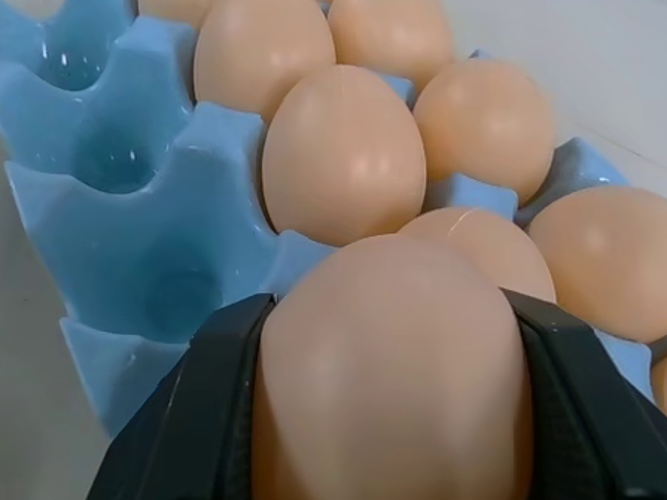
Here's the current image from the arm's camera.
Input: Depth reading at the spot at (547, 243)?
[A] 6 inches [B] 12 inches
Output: [A]
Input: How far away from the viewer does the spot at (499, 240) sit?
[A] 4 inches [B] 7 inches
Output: [A]
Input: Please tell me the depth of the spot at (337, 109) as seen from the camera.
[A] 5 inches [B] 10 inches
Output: [A]
